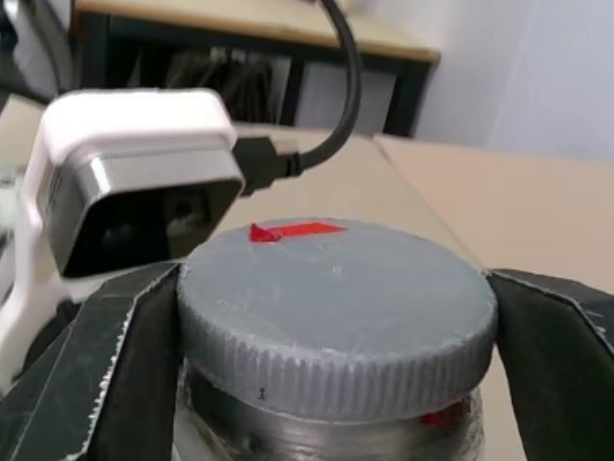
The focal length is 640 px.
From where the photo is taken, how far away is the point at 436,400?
8.4 cm

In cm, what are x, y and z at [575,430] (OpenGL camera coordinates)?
(3.2, -2.4, -7.7)

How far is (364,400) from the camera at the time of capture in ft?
0.262

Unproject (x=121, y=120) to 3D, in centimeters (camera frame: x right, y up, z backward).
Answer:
(-4.2, 2.5, -14.4)

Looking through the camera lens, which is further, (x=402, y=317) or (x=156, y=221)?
(x=156, y=221)

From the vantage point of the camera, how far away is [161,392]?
85 mm

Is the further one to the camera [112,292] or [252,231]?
[252,231]

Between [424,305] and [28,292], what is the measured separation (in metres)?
0.110

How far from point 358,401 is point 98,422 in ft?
0.107

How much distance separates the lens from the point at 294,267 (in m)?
0.104

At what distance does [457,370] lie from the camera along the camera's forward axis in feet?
0.279

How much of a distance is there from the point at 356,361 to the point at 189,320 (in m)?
0.025

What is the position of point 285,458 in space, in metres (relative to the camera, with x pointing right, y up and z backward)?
(-0.003, -0.032, -0.088)

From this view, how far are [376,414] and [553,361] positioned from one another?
0.94 inches

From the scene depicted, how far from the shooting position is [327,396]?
0.261ft

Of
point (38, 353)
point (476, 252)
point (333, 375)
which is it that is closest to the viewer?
point (333, 375)

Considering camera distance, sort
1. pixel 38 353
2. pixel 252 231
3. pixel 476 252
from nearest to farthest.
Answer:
pixel 252 231, pixel 38 353, pixel 476 252

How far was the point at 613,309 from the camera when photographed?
0.254 feet

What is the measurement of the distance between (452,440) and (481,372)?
0.011 metres

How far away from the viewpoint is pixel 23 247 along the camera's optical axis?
0.509 feet

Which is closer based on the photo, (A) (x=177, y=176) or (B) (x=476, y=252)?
(A) (x=177, y=176)

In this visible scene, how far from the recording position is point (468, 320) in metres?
0.090

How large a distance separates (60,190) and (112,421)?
0.094 m
